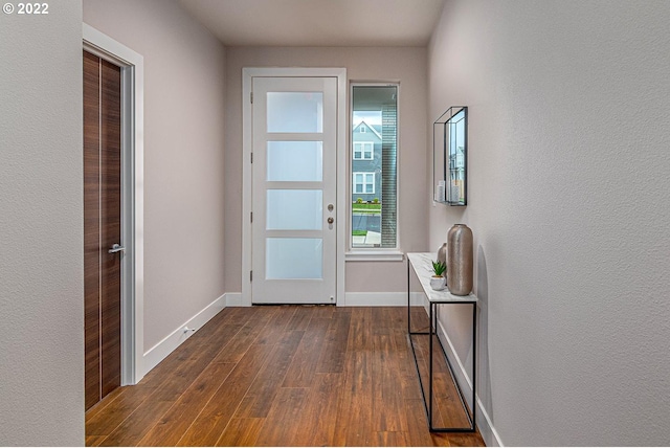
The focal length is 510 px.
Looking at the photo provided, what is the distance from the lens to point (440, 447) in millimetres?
2398

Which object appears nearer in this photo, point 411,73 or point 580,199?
point 580,199

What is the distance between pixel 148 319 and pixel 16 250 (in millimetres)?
2305

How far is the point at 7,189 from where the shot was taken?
1.22 m

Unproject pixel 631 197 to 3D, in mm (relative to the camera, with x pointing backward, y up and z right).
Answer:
(-1139, 60, 664)

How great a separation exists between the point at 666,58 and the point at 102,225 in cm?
281

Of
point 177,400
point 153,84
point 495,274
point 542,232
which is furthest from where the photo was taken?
point 153,84

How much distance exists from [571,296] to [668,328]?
0.46 meters

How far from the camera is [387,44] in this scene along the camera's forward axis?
5.19 m

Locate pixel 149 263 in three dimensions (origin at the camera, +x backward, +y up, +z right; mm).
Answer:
(-3434, -265, -1254)

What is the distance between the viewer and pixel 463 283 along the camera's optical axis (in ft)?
8.66

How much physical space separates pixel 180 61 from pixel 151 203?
4.14 ft

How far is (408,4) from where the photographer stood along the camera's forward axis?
160 inches

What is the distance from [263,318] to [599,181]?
3957 mm

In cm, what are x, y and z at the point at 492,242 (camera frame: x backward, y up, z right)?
(-243, -9, 75)

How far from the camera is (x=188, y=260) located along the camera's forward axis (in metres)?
4.23

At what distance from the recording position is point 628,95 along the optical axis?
1146 mm

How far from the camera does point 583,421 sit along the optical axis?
1.37 m

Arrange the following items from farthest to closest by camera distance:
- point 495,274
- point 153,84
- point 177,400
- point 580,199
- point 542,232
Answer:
point 153,84, point 177,400, point 495,274, point 542,232, point 580,199

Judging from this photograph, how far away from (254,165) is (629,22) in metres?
4.48

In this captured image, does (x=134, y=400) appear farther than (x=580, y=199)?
Yes

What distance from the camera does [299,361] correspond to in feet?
11.9

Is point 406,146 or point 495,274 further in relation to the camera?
point 406,146
